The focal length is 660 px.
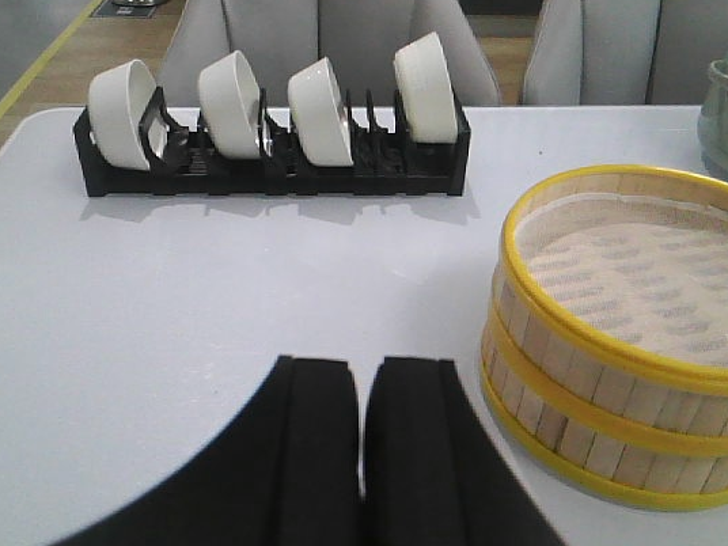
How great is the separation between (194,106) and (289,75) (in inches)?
6.46

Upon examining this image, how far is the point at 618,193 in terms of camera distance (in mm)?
529

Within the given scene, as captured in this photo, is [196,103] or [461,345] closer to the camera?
[461,345]

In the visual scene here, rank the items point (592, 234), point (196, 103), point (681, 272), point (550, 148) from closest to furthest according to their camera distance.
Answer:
1. point (681, 272)
2. point (592, 234)
3. point (550, 148)
4. point (196, 103)

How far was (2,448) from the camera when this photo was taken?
0.458 m

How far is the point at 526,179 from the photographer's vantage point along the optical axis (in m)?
0.766

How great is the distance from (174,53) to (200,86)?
0.261m

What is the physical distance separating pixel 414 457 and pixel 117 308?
529 millimetres

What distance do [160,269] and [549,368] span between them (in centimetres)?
36.8

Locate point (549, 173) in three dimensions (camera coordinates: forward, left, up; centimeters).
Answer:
(77.9, -21.7, 11.7)

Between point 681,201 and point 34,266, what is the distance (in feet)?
1.833

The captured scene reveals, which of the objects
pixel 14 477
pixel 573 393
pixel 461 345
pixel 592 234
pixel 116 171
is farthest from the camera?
pixel 116 171

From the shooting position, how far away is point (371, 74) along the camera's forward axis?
100.4 centimetres

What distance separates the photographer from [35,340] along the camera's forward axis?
539 millimetres

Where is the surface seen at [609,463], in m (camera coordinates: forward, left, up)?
(0.426, -0.155, -0.120)

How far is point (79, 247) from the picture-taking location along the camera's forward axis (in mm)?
638

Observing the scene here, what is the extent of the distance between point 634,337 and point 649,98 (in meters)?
0.805

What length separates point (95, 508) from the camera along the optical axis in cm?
42.5

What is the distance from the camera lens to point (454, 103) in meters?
0.677

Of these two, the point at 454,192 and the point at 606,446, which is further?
the point at 454,192

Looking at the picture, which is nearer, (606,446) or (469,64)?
(606,446)

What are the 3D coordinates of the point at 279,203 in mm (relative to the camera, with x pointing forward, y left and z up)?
(712, 91, 75)

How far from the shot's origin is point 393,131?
85.1cm
